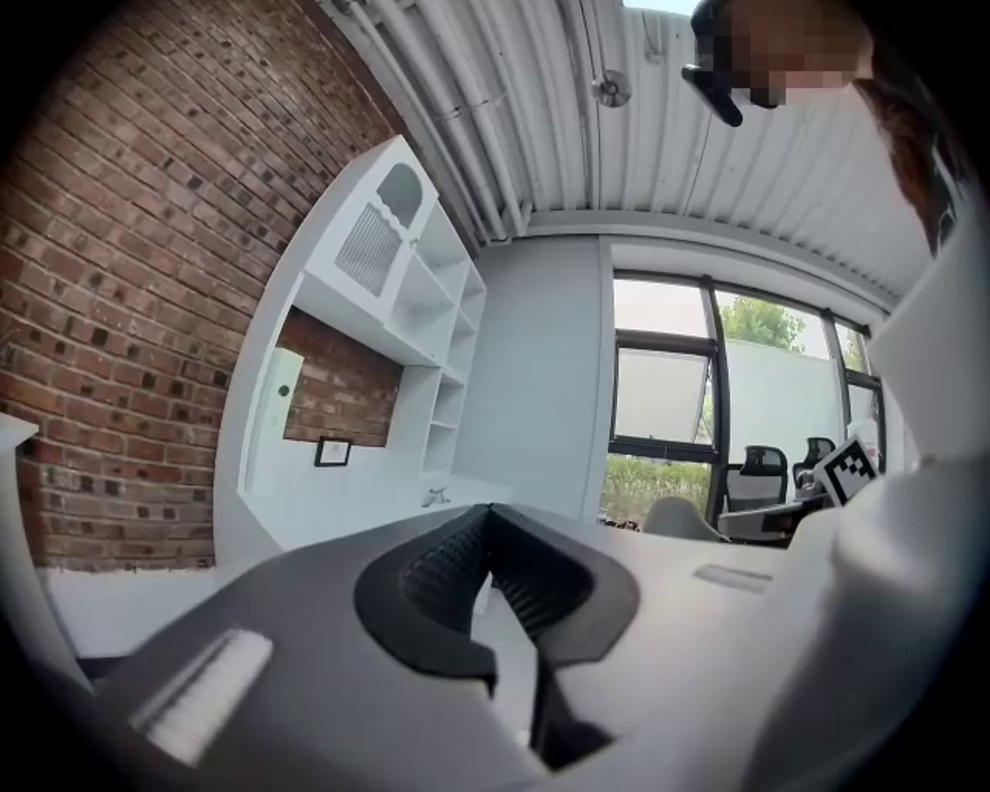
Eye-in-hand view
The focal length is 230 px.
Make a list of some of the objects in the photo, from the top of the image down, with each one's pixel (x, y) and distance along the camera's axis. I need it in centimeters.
white cabinet: [389, 269], 66.7 cm
gray chair: [675, 517], 107.6 cm

